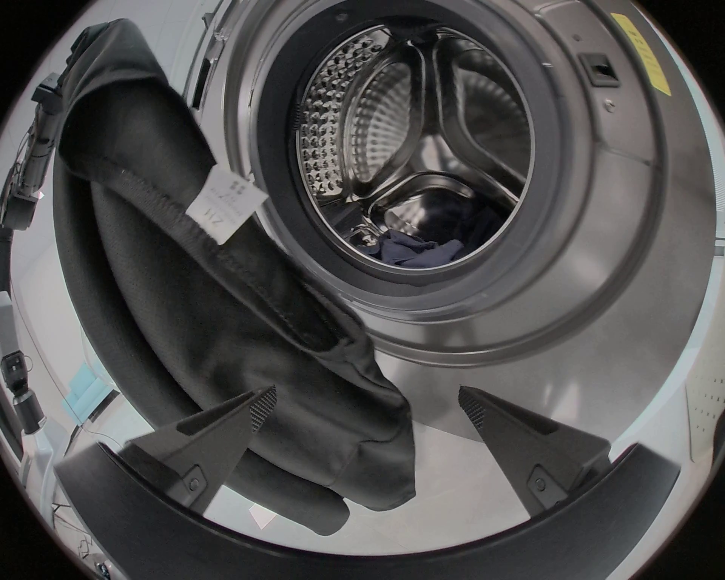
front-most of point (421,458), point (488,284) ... point (488,284)
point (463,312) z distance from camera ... 16 cm
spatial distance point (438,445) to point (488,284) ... 35 cm
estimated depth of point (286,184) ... 26 cm
